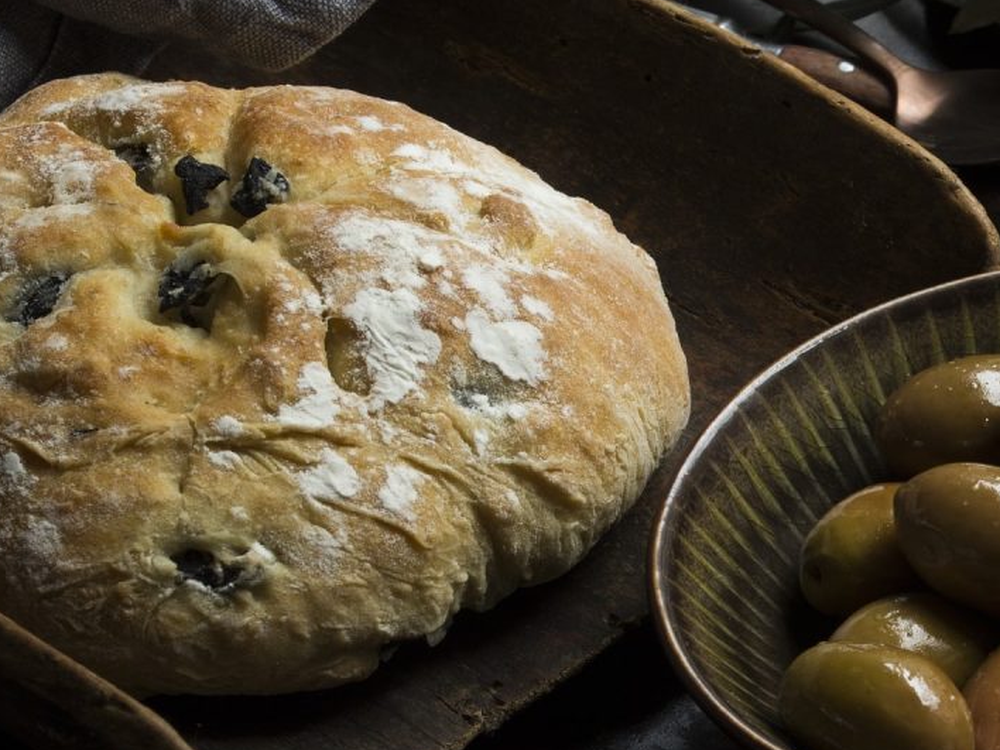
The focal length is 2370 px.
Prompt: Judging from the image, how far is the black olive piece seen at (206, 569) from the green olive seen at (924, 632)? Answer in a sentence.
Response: The distance is about 126 mm.

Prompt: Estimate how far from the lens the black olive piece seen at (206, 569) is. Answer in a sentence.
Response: It's 422 mm away.

